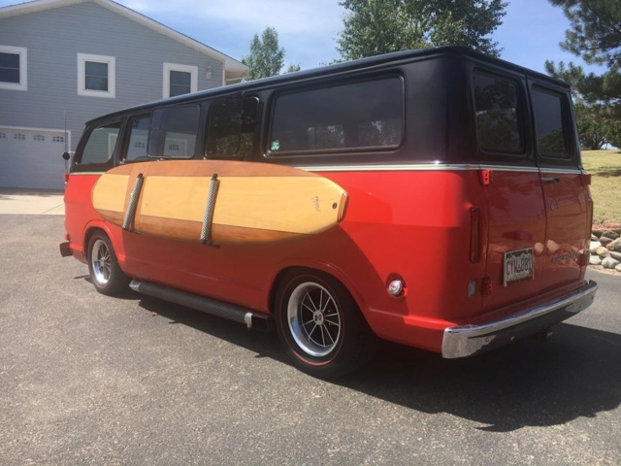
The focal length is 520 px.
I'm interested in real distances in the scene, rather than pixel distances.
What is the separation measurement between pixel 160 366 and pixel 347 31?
28.4 meters

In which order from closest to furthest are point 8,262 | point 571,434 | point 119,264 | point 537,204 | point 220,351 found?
point 571,434, point 537,204, point 220,351, point 119,264, point 8,262

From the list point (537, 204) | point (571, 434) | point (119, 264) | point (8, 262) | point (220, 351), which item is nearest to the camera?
point (571, 434)

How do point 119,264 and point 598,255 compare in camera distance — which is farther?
point 598,255

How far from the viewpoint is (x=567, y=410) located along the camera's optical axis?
329 centimetres

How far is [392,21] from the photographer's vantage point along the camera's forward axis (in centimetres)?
2803

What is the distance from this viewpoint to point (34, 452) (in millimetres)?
2762

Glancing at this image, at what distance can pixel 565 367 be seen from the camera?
4.01m

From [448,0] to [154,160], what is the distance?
28944mm

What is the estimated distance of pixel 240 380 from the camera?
3.73 m

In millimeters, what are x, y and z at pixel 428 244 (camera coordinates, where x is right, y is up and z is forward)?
(679, -64, 3018)

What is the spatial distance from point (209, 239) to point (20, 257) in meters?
5.20

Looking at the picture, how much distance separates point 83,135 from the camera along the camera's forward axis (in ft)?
20.5

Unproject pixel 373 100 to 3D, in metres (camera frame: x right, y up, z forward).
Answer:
(0.41, 0.86, 3.42)

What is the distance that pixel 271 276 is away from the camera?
394 cm

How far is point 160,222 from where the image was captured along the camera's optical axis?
470 centimetres

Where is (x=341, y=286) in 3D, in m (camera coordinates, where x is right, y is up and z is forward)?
(0.21, -0.36, 3.53)

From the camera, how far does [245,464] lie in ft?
8.81

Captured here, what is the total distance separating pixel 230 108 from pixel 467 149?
2.12m

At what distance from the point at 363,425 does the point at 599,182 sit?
13947 millimetres

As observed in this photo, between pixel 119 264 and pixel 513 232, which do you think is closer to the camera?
pixel 513 232

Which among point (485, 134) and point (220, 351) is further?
point (220, 351)

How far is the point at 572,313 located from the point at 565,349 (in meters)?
0.69
